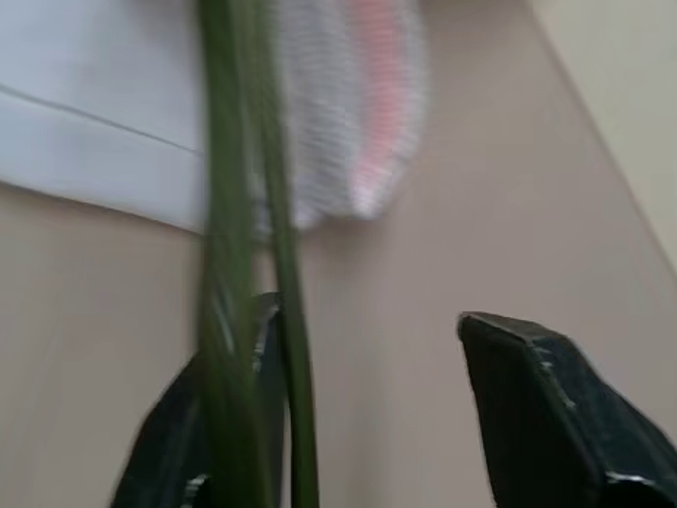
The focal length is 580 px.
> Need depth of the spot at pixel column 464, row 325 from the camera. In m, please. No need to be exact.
0.10
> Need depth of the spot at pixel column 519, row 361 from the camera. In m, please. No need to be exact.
0.07
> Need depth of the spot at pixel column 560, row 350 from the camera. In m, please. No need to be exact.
0.07
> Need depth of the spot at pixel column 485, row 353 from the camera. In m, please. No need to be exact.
0.09
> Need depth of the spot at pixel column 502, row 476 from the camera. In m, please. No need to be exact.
0.08
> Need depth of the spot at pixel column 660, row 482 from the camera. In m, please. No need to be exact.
0.06
